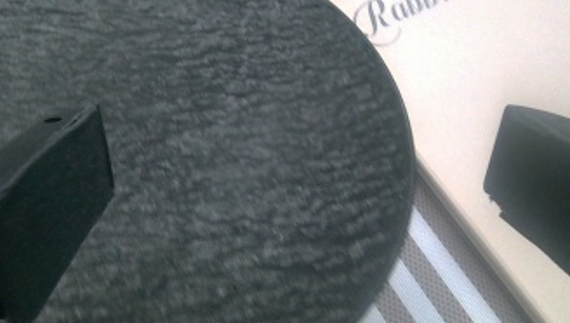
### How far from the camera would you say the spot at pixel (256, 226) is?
roughly 151 mm

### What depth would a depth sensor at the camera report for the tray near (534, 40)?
roughly 238 mm

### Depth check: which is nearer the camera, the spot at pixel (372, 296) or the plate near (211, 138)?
the spot at pixel (372, 296)

